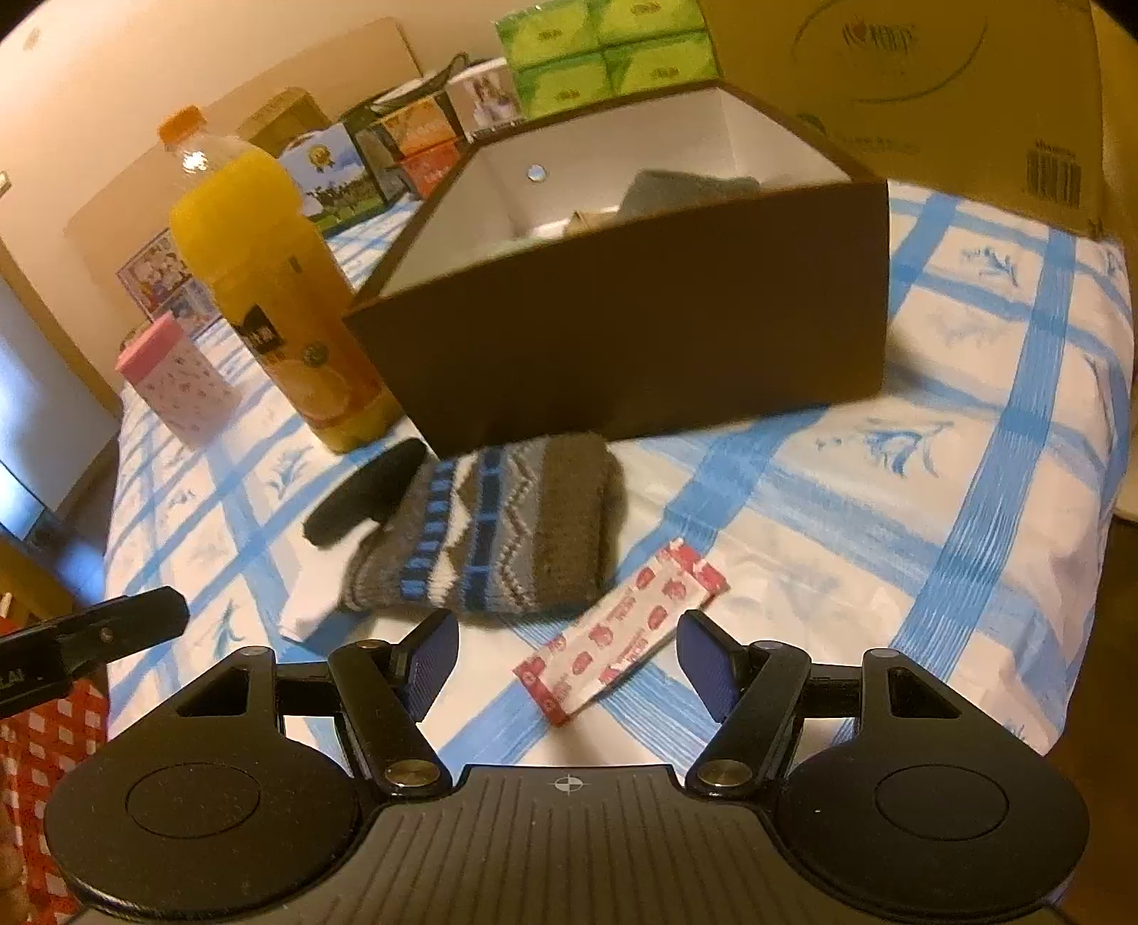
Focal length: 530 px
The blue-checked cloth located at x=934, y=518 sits 18.5 centimetres from the camera.
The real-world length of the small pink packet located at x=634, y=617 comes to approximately 8.9 centimetres.
